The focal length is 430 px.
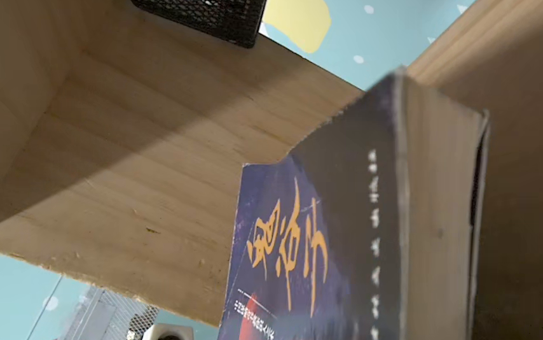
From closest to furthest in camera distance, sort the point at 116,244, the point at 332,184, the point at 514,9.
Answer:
the point at 332,184 < the point at 514,9 < the point at 116,244

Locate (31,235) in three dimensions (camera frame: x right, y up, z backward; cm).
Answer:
(-13.5, -3.6, -28.7)

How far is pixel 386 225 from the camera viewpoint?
7.3 cm

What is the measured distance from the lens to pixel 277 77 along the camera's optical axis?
33.7 centimetres

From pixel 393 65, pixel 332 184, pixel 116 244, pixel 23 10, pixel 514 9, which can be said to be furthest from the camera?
pixel 393 65

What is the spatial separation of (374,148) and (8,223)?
0.267 meters

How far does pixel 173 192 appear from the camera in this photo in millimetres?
307

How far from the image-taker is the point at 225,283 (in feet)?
0.980

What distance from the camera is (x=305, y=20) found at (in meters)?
0.549

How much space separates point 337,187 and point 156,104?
0.241 m

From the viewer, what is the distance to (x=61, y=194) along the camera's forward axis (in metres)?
0.295

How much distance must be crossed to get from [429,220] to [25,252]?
27.3cm

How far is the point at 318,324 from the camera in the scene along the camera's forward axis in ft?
0.336

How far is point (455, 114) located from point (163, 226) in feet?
0.832

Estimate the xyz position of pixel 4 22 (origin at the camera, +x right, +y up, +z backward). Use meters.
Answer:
(-0.116, 0.062, -0.224)

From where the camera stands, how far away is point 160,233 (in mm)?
299

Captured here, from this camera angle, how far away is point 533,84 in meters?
0.139

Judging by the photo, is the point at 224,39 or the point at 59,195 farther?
the point at 224,39

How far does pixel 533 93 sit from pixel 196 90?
23.7cm

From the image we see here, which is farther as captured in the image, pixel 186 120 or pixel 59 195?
pixel 186 120

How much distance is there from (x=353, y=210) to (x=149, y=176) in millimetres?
238

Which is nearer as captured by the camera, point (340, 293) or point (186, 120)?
point (340, 293)

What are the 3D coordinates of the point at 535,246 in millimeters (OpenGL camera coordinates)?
(76, -21, -110)
